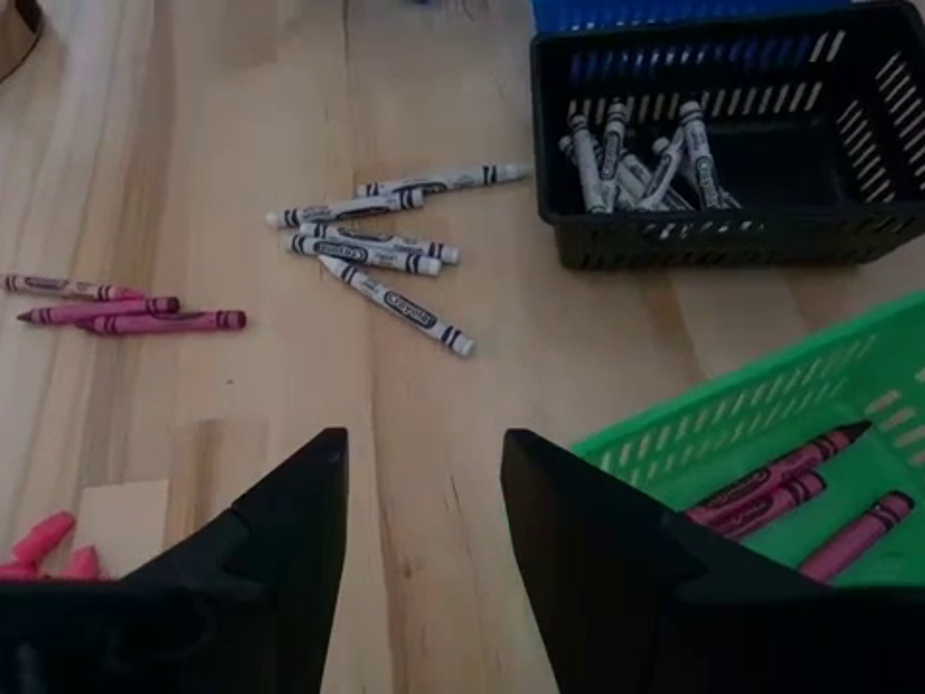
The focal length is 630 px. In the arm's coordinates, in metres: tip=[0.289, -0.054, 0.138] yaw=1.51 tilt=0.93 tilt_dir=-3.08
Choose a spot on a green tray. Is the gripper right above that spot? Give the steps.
Green tray: at (885, 369)
Going straight down, the gripper lands at: (466, 612)
Error right in the picture ≈ 0.153 m
Error up in the picture ≈ 0.068 m
Picture right, in the arm's axes = (cos(yaw), sin(yaw)) = (cos(1.51), sin(1.51)) = (0.061, 0.998)
Picture up, in the arm's axes = (-sin(yaw), cos(yaw)) = (-0.998, 0.061)
Move = error right × picture right + error up × picture up = 0.153 × (0.061, 0.998) + 0.068 × (-0.998, 0.061) = (-0.059, 0.157) m
Goal = tip + move = (0.289, -0.054) + (-0.059, 0.157) = (0.230, 0.103) m
Length of the move = √((-0.059)² + 0.157²) = 0.168 m
Lined up (within 0.02 m)? 0.168 ≥ 0.02, so no
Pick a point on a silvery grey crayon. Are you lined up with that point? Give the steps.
Silvery grey crayon: at (355, 278)
Going straight down, the gripper lands at: (466, 612)
Error right in the picture ≈ -0.040 m
Error up in the picture ≈ 0.148 m
Picture right, in the arm's axes = (cos(yaw), sin(yaw)) = (cos(1.51), sin(1.51)) = (0.061, 0.998)
Picture up, in the arm's axes = (-sin(yaw), cos(yaw)) = (-0.998, 0.061)
Move = error right × picture right + error up × picture up = -0.040 × (0.061, 0.998) + 0.148 × (-0.998, 0.061) = (-0.150, -0.031) m
Goal = tip + move = (0.289, -0.054) + (-0.150, -0.031) = (0.139, -0.085) m
Length of the move = √((-0.150)² + (-0.031)²) = 0.153 m
Lined up (within 0.02 m)? 0.153 ≥ 0.02, so no
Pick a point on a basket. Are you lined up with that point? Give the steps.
Basket: at (843, 133)
Going straight down, the gripper lands at: (466, 612)
Error right in the picture ≈ 0.190 m
Error up in the picture ≈ 0.195 m
Picture right, in the arm's axes = (cos(yaw), sin(yaw)) = (cos(1.51), sin(1.51)) = (0.061, 0.998)
Picture up, in the arm's axes = (-sin(yaw), cos(yaw)) = (-0.998, 0.061)
Move = error right × picture right + error up × picture up = 0.190 × (0.061, 0.998) + 0.195 × (-0.998, 0.061) = (-0.183, 0.202) m
Goal = tip + move = (0.289, -0.054) + (-0.183, 0.202) = (0.106, 0.148) m
Length of the move = √((-0.183)² + 0.202²) = 0.273 m
Lined up (within 0.02 m)? 0.273 ≥ 0.02, so no
